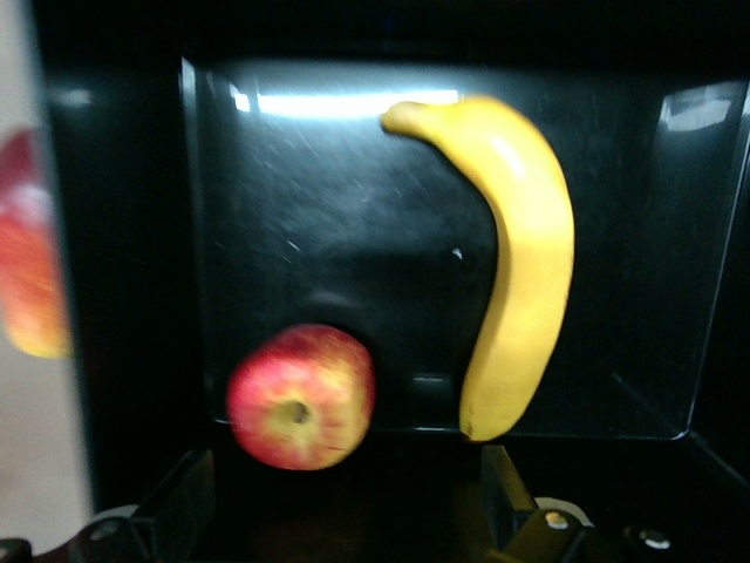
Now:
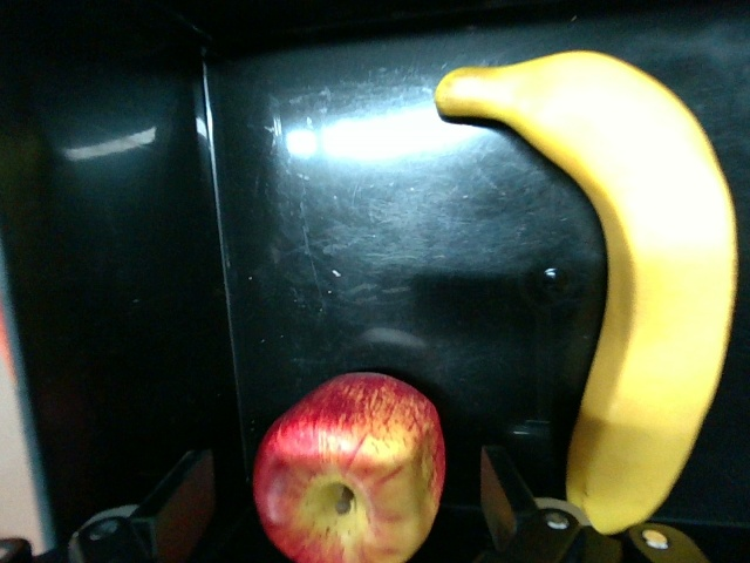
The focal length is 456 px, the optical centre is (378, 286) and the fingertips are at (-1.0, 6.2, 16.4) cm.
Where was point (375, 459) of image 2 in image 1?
[326, 384]
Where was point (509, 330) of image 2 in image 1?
[426, 295]
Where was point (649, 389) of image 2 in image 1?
[517, 339]
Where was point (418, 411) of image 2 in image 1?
[358, 352]
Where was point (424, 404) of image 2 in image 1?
[361, 348]
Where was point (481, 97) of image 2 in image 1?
[417, 122]
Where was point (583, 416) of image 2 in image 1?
[473, 360]
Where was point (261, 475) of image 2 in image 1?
[235, 397]
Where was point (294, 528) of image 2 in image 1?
[261, 434]
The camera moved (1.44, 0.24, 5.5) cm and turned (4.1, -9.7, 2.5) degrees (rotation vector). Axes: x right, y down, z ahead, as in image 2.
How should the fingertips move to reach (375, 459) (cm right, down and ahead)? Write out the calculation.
In image 1: (326, 384)
Lens distortion: small
With the camera's turn undone = (326, 384) rotated by (-4.1, 9.7, -2.5) degrees = (408, 419)
Disparity in y = 419 - 459 = -40 px
Pixels from centre = 419 - 286 = 133 px
Depth = (focal length * move down - pixels from centre * move ahead) / disparity = (456 * 0.24 - 133 * 5.5) / (-40) = (109.44 - 731.5) / (-40) = -622.06 / (-40) = 15.6 cm
Right of the camera = (x - centre x) * depth / focal length = (375 - 378) * 15.6 / 456 = -0.1 cm
Down from the camera = (y - centre y) * depth / focal length = (459 - 286) * 15.6 / 456 = 5.9 cm
From the fingertips = (right, down, depth) - fingertips = (-0.1, 5.9, 15.6) - (-1.0, 6.2, 16.4) = (0.9, -0.3, -0.8) cm
Between the fingers? yes
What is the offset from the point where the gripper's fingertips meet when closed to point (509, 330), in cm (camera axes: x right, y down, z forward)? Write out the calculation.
In image 1: (426, 295)
Lens distortion: small
With the camera's turn undone = (426, 295) rotated by (-4.1, 9.7, -2.5) degrees = (508, 325)
Disparity in y = 325 - 330 = -5 px, too small to triangulate
Estimated depth: about 19.7 cm
Right of the camera = (x - centre x) * depth / focal length = (509 - 378) * 19.7 / 456 = 5.7 cm
Down from the camera = (y - centre y) * depth / focal length = (330 - 286) * 19.7 / 456 = 1.9 cm
From the fingertips = (right, down, depth) - fingertips = (5.7, 1.9, 19.7) - (-1.0, 6.2, 16.4) = (6.7, -4.3, 3.3) cm
Between the fingers? no
